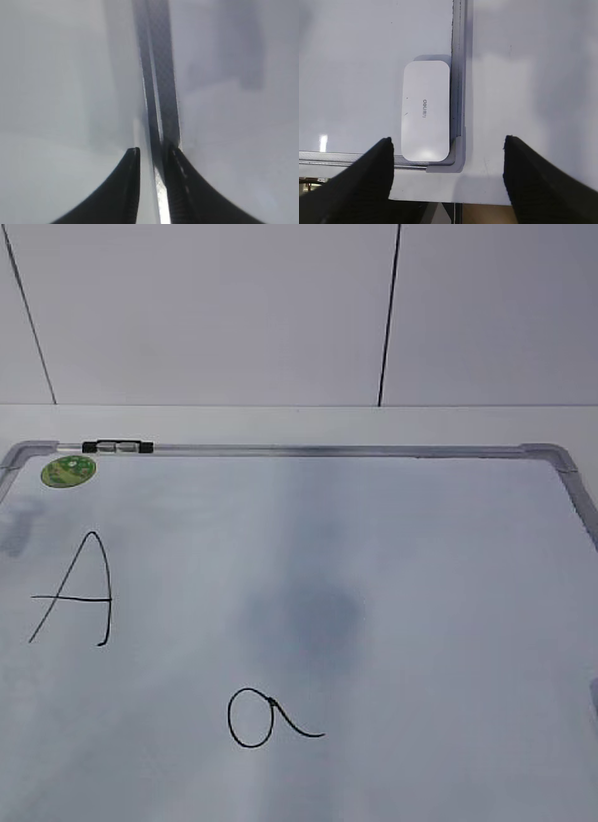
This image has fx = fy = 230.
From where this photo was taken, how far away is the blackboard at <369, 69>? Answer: 34.1 centimetres
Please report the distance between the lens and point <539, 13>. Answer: 33.9 centimetres
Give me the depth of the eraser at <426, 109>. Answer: 29.0 centimetres
